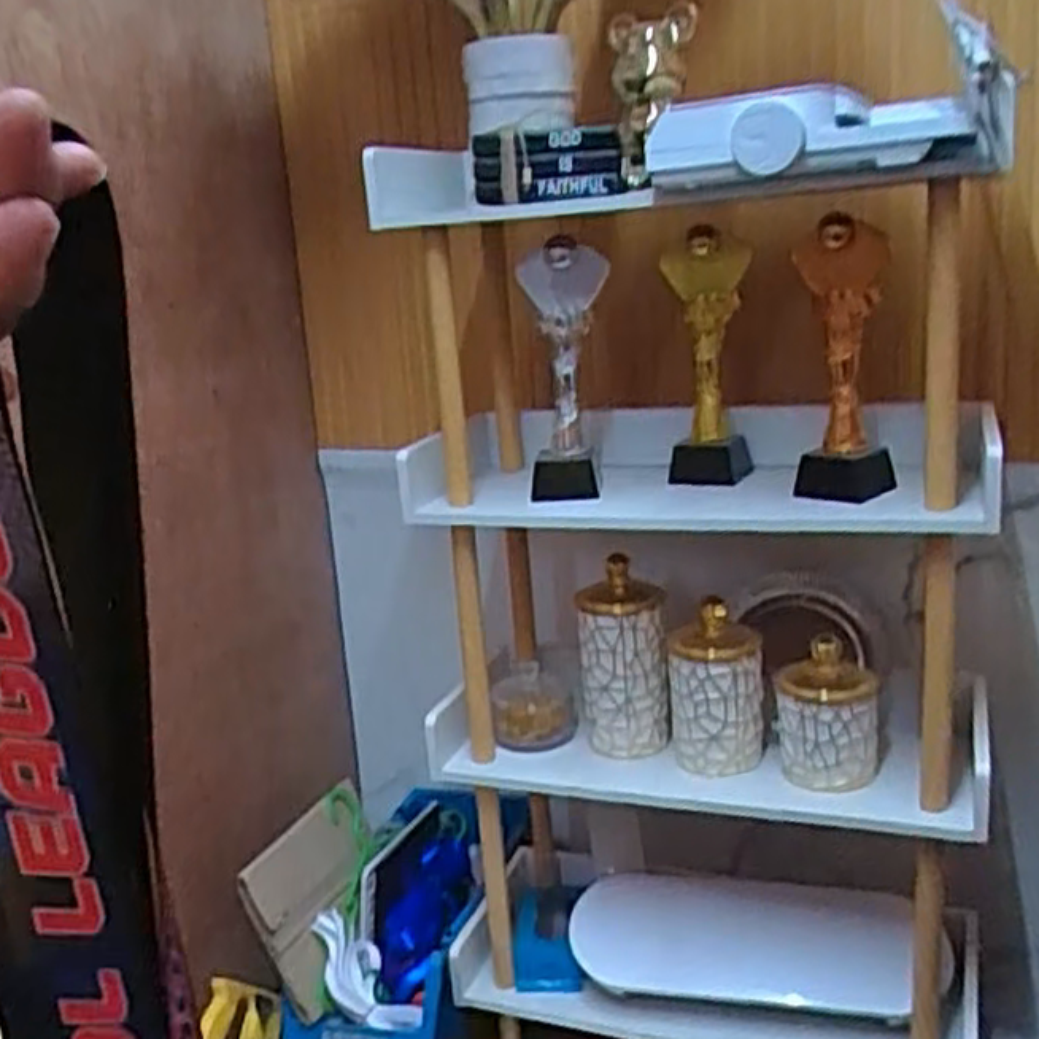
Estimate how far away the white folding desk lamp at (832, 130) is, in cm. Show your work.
Opposite edges: (645, 148), (974, 119)
Real size ≈ 29.6 cm
Apparent size = √((974 - 645)² + (148 - 119)²) = 330 px
Focal length ≈ 1090 px
Depth = focal length × real size / apparent size = 1090 × 29.6 / 330 = 97.8 cm
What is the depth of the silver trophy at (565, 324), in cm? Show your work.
Opposite edges: (562, 233), (562, 501)
Real size ≈ 29.4 cm
Apparent size = 501 - 233 = 268 px
Depth = focal length × real size / apparent size = 1090 × 29.4 / 268 = 119.6 cm
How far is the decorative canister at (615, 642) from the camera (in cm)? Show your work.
Opposite edges: (617, 551), (626, 759)
Real size ≈ 24.1 cm
Apparent size = √((626 - 617)² + (759 - 551)²) = 208 px
Depth = focal length × real size / apparent size = 1090 × 24.1 / 208 = 126.3 cm
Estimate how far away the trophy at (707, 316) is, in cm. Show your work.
Opposite edges: (704, 223), (707, 485)
Real size ≈ 29.8 cm
Apparent size = √((707 - 704)² + (485 - 223)²) = 262 px
Depth = focal length × real size / apparent size = 1090 × 29.8 / 262 = 124.0 cm
